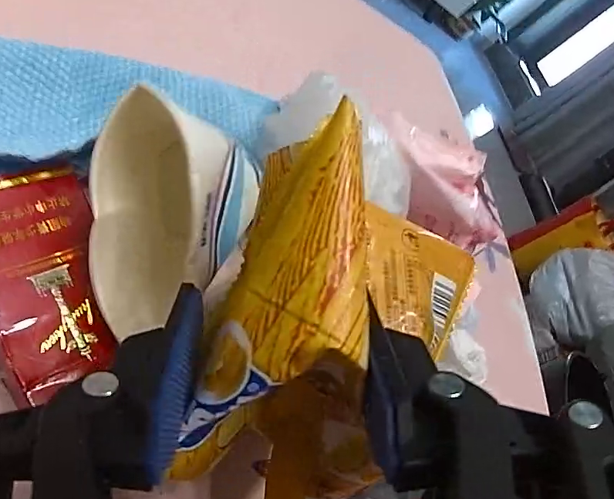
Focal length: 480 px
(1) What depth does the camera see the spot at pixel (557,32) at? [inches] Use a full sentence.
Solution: From the lens, the spot at pixel (557,32) is about 97.7 inches away.
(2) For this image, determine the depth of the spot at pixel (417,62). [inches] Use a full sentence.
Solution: From where the picture was taken, the spot at pixel (417,62) is about 20.8 inches away.
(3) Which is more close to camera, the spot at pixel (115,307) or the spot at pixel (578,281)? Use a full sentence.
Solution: Of the spot at pixel (115,307) and the spot at pixel (578,281), the camera is closer to the spot at pixel (115,307).
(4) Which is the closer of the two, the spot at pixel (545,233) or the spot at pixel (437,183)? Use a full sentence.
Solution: Checking the spot at pixel (545,233) against the spot at pixel (437,183), the one with less depth is the spot at pixel (437,183).
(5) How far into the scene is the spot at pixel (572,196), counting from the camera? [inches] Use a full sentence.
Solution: The range from the camera to the spot at pixel (572,196) is 74.1 inches.
